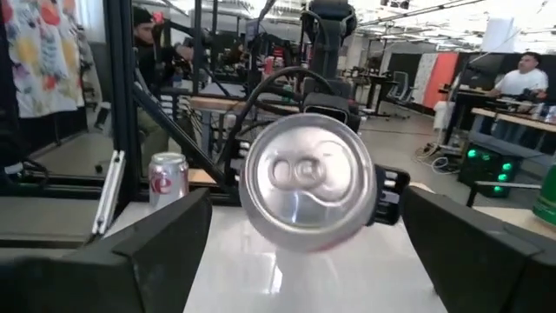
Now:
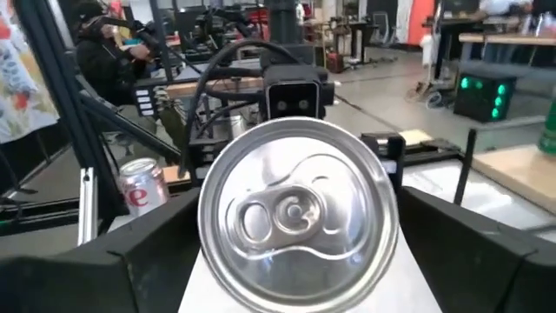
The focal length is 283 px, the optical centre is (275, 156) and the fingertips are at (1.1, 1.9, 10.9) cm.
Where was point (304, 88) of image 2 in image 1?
[335, 114]
